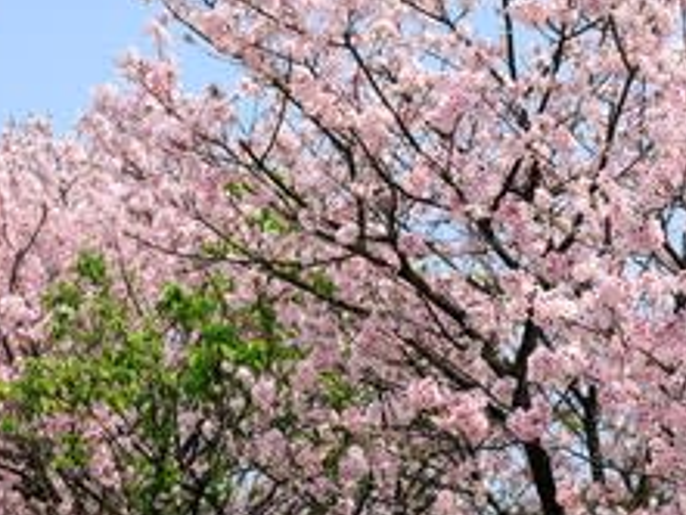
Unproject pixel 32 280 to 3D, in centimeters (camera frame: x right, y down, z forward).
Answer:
(-297, 22, 1965)

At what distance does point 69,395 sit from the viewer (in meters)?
14.6

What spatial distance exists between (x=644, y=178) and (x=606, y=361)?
1.06 meters

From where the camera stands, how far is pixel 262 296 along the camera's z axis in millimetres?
13353

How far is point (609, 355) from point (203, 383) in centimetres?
383

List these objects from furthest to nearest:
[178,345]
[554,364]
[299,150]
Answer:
[178,345]
[299,150]
[554,364]

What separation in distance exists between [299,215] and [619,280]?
7.43 ft

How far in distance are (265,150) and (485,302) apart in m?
1.91

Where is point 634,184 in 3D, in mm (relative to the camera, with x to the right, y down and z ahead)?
(1635, -409, 11497)

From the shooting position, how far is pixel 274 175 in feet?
40.1

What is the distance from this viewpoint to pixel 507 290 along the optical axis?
35.8 feet

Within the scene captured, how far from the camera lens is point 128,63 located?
12.3 meters

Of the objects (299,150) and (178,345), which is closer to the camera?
(299,150)

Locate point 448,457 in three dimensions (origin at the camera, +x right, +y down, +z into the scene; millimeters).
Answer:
(675, 1279, 13209)

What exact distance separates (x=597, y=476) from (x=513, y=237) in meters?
1.50

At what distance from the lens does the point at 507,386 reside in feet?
37.2

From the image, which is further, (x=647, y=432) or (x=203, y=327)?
(x=203, y=327)

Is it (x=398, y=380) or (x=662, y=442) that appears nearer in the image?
(x=662, y=442)

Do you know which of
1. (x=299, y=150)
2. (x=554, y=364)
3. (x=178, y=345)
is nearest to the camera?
(x=554, y=364)

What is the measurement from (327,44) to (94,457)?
4964 millimetres

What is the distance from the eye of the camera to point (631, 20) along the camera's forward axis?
1124cm

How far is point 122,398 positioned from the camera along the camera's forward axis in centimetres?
1439

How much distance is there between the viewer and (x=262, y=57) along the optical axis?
12.1 metres
